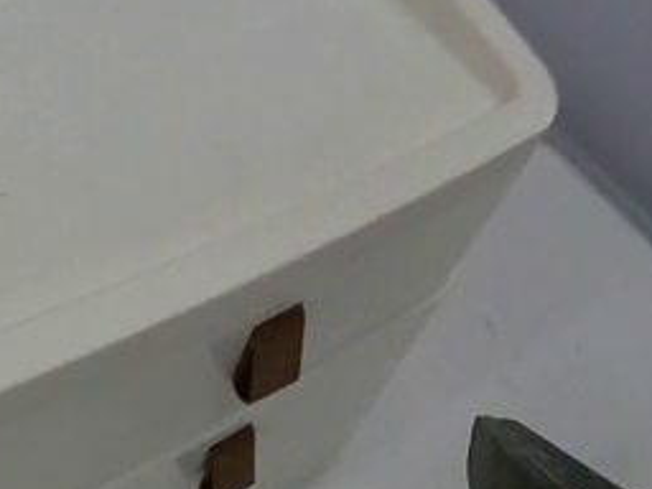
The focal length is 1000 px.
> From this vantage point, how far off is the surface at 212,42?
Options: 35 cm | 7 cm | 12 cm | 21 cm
35 cm
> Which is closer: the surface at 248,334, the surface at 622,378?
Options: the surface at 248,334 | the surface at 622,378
the surface at 248,334
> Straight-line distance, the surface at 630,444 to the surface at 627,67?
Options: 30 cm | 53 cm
30 cm
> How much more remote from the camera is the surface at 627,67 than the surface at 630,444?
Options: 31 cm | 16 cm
16 cm
